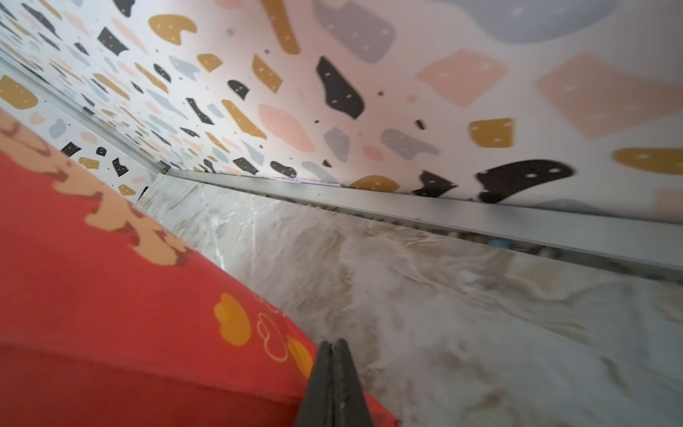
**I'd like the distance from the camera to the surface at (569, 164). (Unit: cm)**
13.2

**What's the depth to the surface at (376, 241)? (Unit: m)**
0.190

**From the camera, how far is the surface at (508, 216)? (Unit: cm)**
16.5

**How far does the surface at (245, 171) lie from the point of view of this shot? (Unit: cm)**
41.6

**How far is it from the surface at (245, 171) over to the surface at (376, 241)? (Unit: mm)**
302

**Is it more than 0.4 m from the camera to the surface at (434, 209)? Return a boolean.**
false

